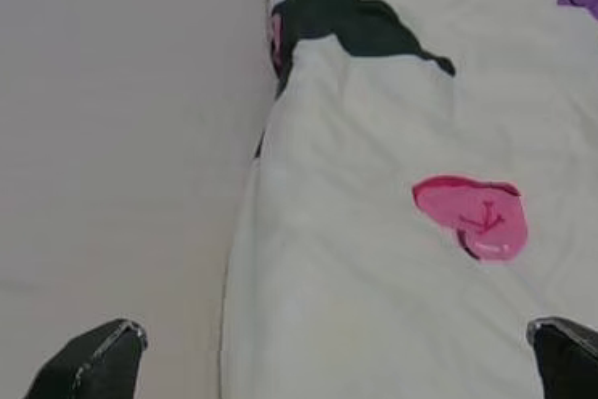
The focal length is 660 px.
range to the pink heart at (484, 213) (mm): 382
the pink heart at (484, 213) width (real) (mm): 62
